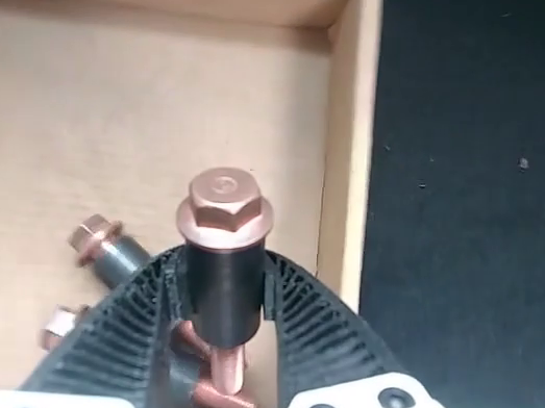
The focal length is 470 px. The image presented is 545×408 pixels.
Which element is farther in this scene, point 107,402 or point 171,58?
point 171,58

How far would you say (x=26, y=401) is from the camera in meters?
0.074

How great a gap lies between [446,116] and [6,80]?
176mm

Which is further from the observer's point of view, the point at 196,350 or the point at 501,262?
the point at 501,262

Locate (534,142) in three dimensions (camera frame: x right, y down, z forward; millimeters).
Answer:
(105, -25, 196)

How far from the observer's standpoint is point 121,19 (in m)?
0.185

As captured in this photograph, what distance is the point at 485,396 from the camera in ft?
0.623

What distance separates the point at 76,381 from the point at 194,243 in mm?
36

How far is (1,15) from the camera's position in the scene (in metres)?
0.181

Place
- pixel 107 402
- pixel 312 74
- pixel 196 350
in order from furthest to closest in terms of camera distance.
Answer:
1. pixel 312 74
2. pixel 196 350
3. pixel 107 402

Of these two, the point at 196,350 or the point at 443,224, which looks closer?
the point at 196,350

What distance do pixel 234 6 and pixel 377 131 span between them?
0.076 metres

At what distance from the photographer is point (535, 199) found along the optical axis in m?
0.195

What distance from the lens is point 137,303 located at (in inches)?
3.99

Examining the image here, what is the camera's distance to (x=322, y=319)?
0.101m

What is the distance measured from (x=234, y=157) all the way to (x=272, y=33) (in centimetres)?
5.3

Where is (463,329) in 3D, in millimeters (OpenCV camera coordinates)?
(74, 48, 191)

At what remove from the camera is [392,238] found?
19.3cm

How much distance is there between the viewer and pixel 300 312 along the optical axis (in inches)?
4.05

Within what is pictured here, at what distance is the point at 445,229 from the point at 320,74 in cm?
7.9

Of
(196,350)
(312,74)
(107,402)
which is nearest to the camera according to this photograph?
(107,402)

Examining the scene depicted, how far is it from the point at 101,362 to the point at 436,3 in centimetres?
18.8

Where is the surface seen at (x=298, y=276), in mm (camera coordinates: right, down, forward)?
(6, 17, 115)
